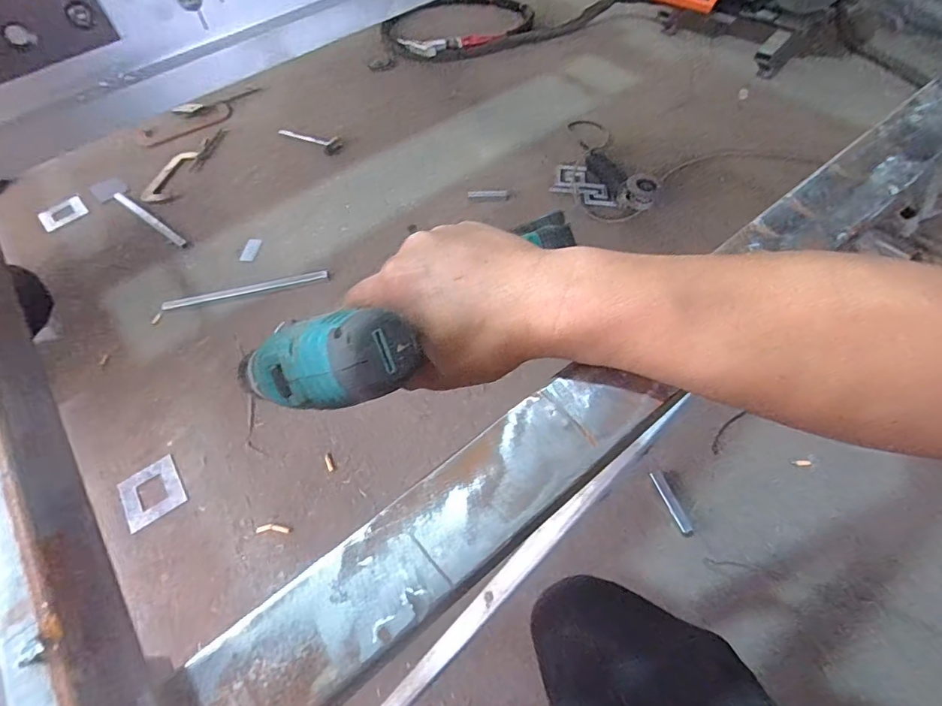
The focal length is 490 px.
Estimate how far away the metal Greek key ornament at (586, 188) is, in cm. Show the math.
Endpoints: (555, 179), (616, 204)
Physical span ≈ 18.5 cm
Span in the image = sqrt((616 - 555)^2 + (204 - 179)^2) = 66 px
Depth = focal length * physical span / span in the image = 490 * 18.5 / 66 = 137.3 cm
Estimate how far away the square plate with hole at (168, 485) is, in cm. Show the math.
Endpoints: (123, 511), (180, 477)
Physical span ≈ 13.3 cm
Span in the image = sqrt((180 - 123)^2 + (511 - 477)^2) = 66 px
Depth = focal length * physical span / span in the image = 490 * 13.3 / 66 = 98.7 cm
